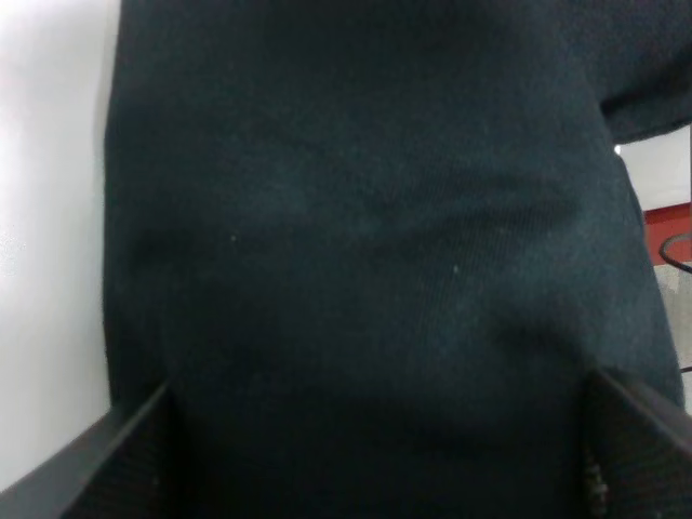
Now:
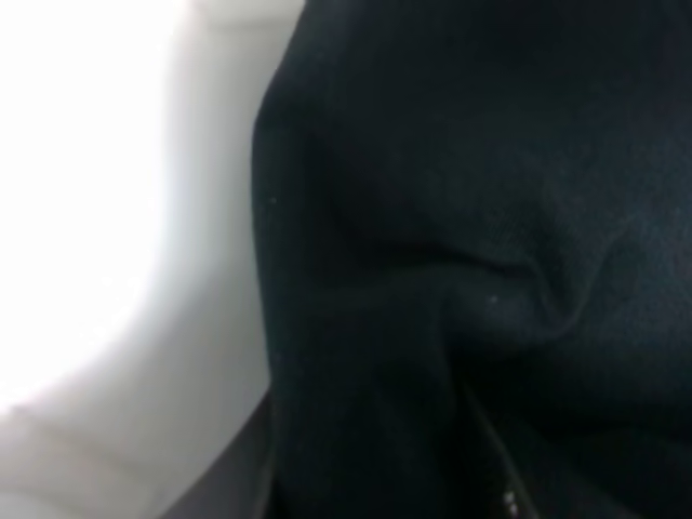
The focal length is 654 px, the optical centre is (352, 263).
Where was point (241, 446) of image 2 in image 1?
on the gripper
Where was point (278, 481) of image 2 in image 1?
on the gripper
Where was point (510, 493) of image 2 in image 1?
on the gripper
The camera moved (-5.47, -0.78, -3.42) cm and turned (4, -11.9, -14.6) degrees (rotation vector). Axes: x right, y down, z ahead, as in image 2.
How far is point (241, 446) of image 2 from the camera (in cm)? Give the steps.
Same point in image 1: it moves with the camera, so can't triangulate
Estimated depth ≈ 9.5 cm
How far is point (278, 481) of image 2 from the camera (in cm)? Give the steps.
Same point in image 1: it moves with the camera, so can't triangulate
Estimated depth ≈ 8.9 cm
